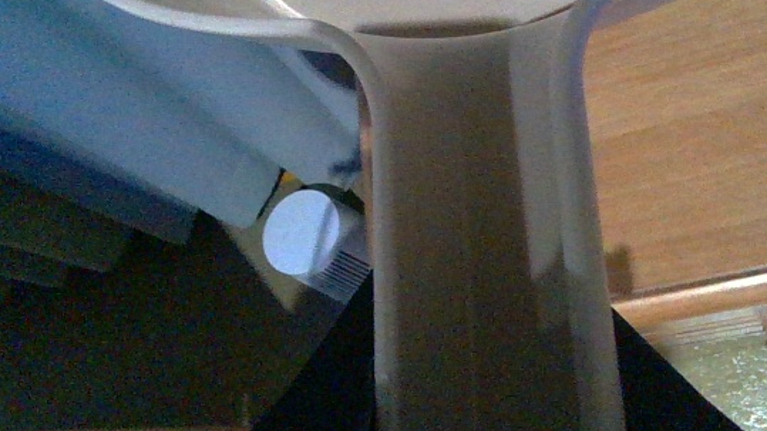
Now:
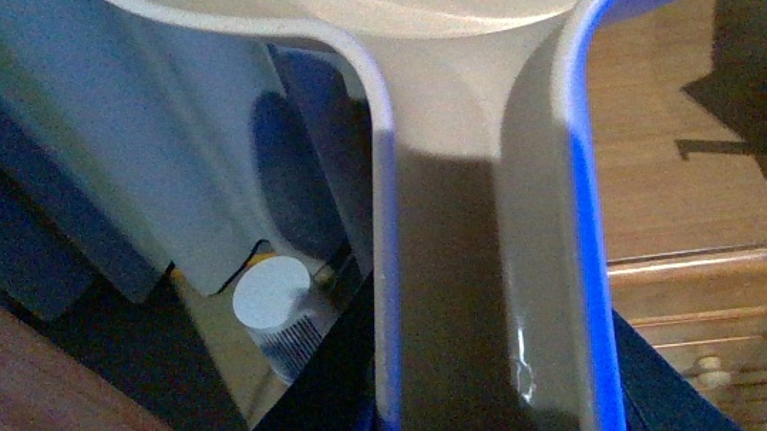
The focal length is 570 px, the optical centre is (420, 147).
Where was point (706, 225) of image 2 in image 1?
out of view
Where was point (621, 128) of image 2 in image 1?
[686, 48]
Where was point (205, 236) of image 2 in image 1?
[223, 176]
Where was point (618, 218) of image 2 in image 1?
[693, 203]
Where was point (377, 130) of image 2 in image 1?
moved
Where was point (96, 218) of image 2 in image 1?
[104, 183]
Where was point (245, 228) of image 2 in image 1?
[263, 155]
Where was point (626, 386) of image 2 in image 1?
on the gripper
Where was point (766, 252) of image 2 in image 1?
out of view
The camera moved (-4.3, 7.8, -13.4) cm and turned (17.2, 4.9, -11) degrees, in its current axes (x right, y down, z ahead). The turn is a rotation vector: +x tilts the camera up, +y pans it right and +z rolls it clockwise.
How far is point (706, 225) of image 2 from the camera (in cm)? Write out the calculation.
In image 1: out of view, so can't triangulate
Estimated depth ≈ 36.8 cm
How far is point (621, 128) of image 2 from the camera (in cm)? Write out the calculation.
In image 1: (686, 48)
Lens distortion: small
With the camera's turn undone = (686, 48) rotated by (-17.2, -4.9, 11) degrees = (627, 267)
Disparity in y = 267 − 128 = 139 px
Pixels from centre = 267 − 147 = 120 px
Depth = (focal length × move down − pixels from centre × move ahead) ÷ disparity = (570 × 7.8 − 120 × (-13.4)) ÷ 139 = (4446 − (-1608)) ÷ 139 = 6054 ÷ 139 = 43.6 cm
